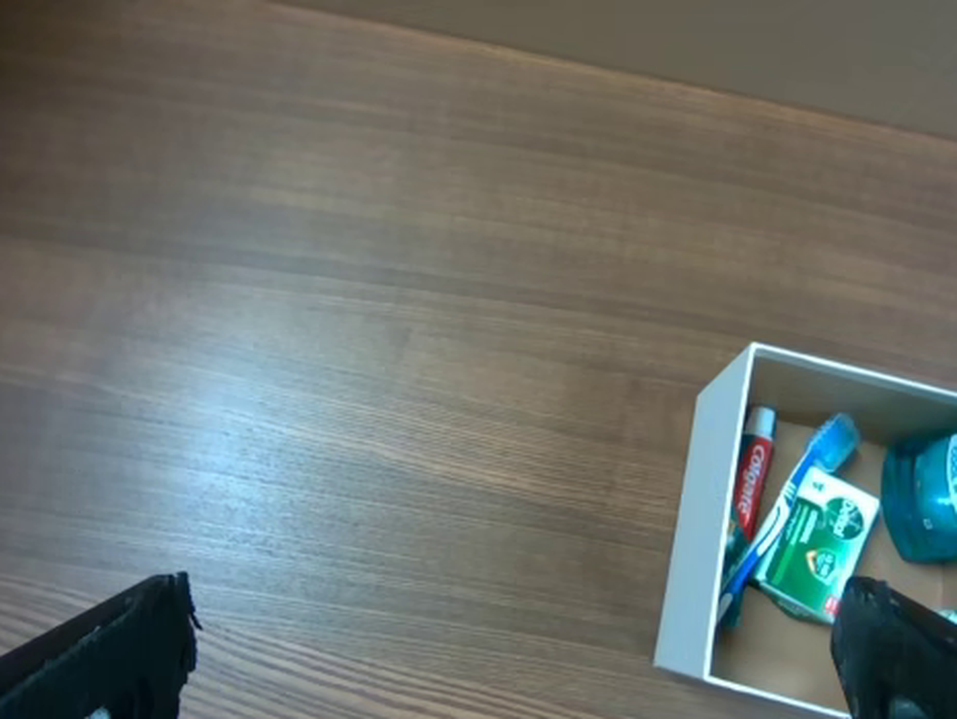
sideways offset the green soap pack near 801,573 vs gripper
Relative to the jaws, the side-to-side position of the green soap pack near 801,573 is 175 millimetres right.

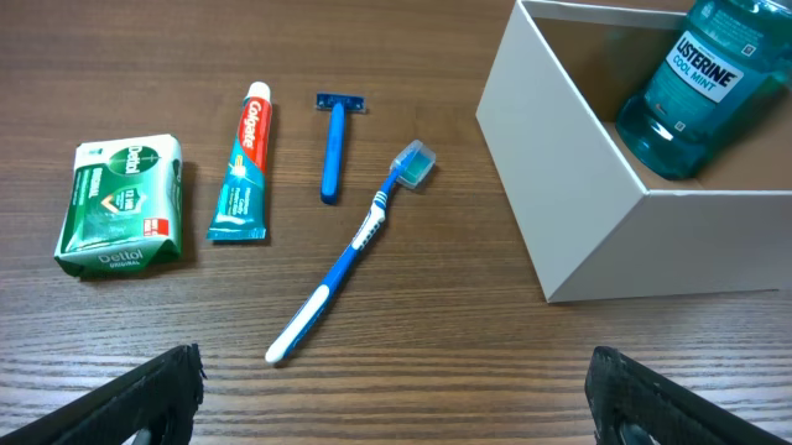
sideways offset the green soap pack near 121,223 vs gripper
Relative to the jaws, the side-to-side position of the green soap pack near 121,223 is 149 millimetres left.

